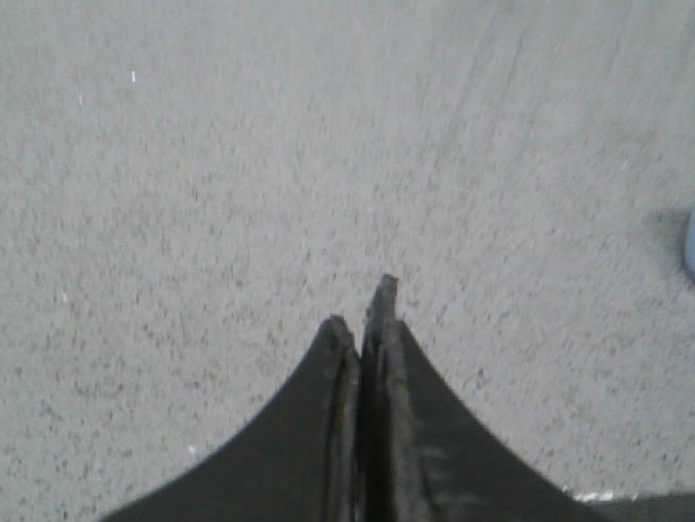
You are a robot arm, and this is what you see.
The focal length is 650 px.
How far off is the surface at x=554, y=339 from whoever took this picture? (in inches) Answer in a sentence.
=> The z-distance from the camera to the surface at x=554, y=339 is 12.7 in.
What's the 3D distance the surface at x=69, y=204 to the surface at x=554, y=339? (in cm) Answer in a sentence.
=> In the real scene, the surface at x=69, y=204 and the surface at x=554, y=339 are separated by 27.5 cm, point to point.
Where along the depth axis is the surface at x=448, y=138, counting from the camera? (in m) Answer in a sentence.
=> The surface at x=448, y=138 is at a depth of 0.465 m.
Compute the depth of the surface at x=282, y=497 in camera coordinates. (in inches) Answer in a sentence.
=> The z-distance from the camera to the surface at x=282, y=497 is 2.5 in.
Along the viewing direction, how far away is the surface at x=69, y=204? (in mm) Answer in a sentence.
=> Looking through the camera, the surface at x=69, y=204 is about 377 mm away.
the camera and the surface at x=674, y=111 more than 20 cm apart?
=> Yes.
